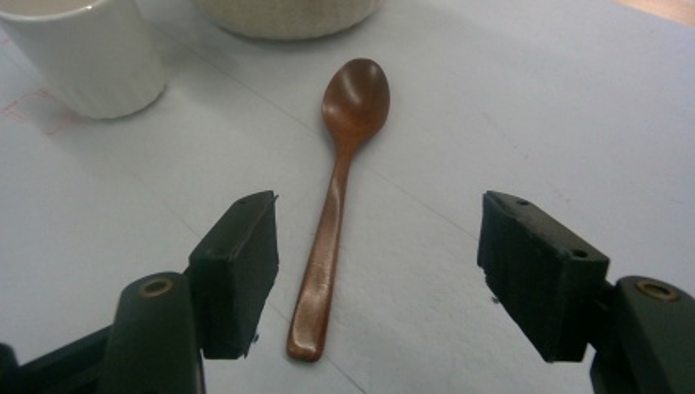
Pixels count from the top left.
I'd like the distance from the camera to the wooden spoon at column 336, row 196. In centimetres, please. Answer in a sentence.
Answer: The camera sees the wooden spoon at column 336, row 196 at a depth of 19 centimetres.
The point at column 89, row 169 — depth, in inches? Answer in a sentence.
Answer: The distance from the camera to the point at column 89, row 169 is 8 inches.
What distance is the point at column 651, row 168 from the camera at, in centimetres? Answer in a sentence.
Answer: The camera is separated from the point at column 651, row 168 by 22 centimetres.
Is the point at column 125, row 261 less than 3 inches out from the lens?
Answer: no
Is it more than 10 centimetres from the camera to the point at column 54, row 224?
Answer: yes
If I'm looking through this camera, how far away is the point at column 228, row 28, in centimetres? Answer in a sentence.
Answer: The range from the camera to the point at column 228, row 28 is 26 centimetres.
